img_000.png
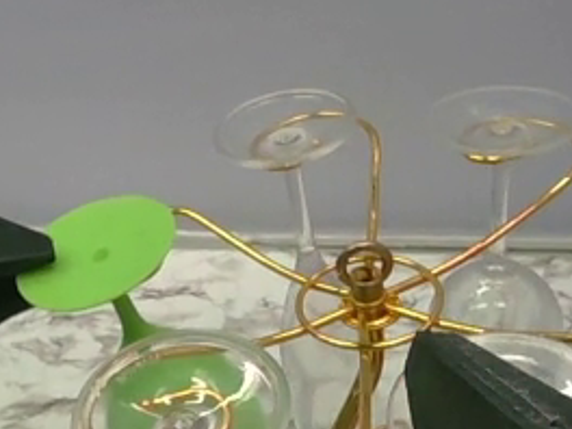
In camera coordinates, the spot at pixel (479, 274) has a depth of four hundred thirty-nine millimetres.
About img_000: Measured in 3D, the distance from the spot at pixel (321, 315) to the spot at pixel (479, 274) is one hundred twenty-two millimetres.
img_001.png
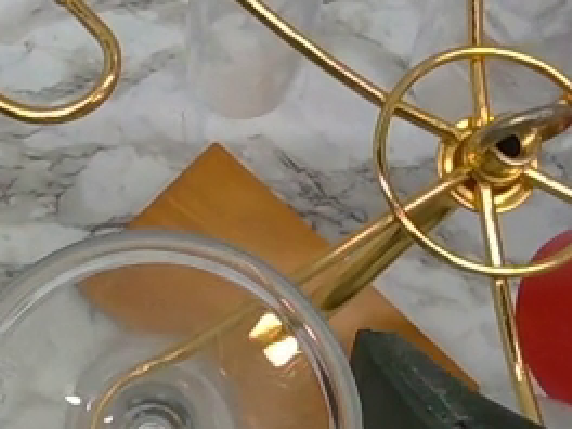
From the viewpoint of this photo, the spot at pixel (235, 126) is five hundred thirty-five millimetres away.
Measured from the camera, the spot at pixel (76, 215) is five hundred four millimetres away.
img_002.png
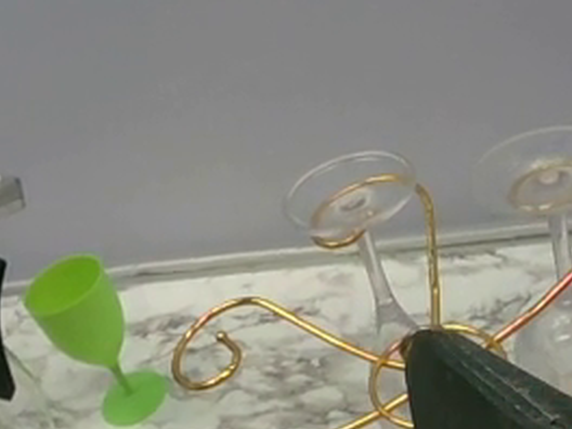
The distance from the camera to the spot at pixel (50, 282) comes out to eight hundred fourteen millimetres.
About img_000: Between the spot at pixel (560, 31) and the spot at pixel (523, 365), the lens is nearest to the spot at pixel (523, 365).
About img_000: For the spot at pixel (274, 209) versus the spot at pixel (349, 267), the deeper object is the spot at pixel (274, 209).
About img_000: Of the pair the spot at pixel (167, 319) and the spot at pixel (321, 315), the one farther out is the spot at pixel (167, 319).
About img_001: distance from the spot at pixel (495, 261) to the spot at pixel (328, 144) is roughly three hundred forty-six millimetres
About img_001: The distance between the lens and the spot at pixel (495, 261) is two hundred three millimetres.
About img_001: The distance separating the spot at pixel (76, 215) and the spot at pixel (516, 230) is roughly two hundred seventy-three millimetres.
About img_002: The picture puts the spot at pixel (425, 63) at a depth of eight hundred twenty-five millimetres.
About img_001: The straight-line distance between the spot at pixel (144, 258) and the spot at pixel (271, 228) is three hundred fifty-five millimetres.
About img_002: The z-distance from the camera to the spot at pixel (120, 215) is one thousand thirty-eight millimetres.
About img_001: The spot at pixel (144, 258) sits one hundred forty-seven millimetres from the camera.
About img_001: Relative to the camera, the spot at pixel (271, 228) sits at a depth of five hundred two millimetres.
